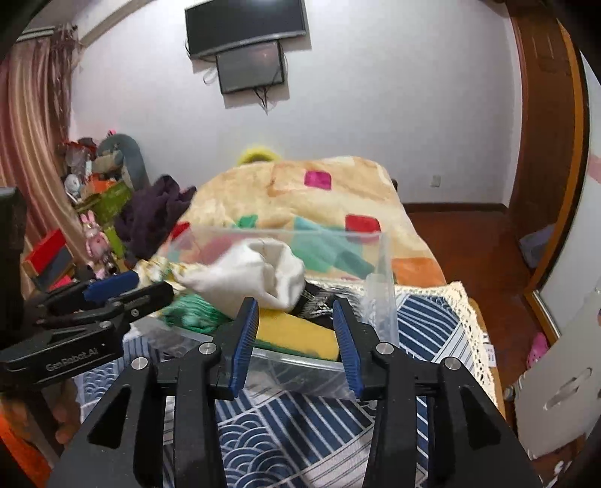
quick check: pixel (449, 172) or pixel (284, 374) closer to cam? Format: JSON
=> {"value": "pixel (284, 374)"}
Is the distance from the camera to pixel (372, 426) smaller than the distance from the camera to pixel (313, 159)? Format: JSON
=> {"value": true}
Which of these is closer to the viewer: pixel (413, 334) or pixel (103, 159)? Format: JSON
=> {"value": "pixel (413, 334)"}
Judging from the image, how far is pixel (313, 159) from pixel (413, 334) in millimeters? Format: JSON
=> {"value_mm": 1403}
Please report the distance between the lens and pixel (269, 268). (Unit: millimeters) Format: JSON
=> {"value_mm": 162}
